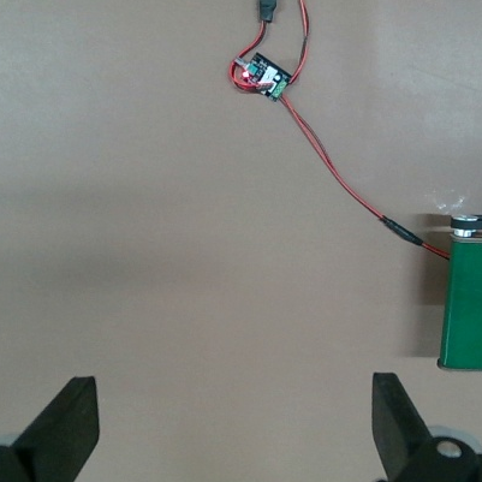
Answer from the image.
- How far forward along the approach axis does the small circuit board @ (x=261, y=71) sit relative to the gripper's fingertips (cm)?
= 38.4
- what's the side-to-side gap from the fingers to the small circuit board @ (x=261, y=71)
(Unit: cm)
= right: 0.3
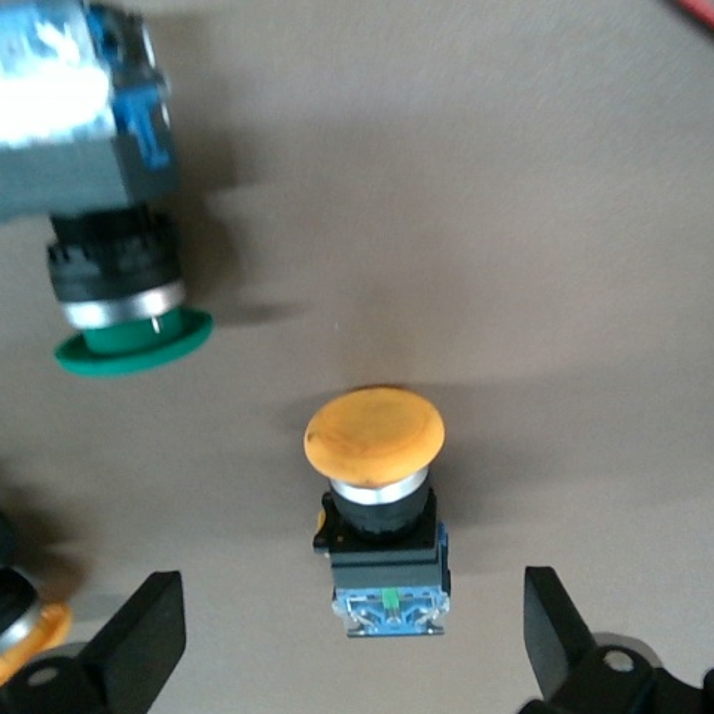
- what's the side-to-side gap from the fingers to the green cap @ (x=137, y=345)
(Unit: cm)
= left: 5.2
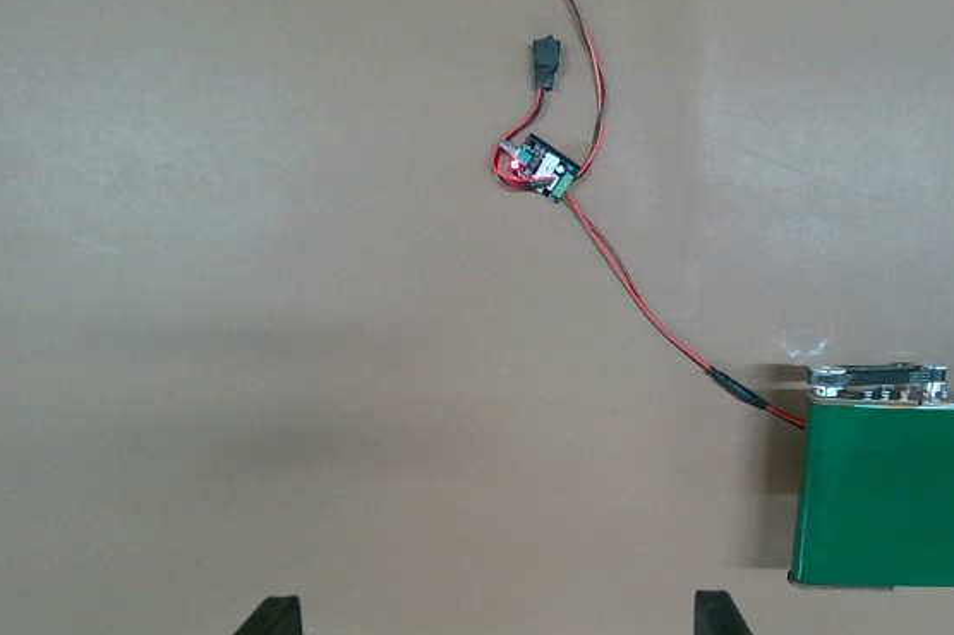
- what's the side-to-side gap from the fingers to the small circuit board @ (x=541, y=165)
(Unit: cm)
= right: 0.7
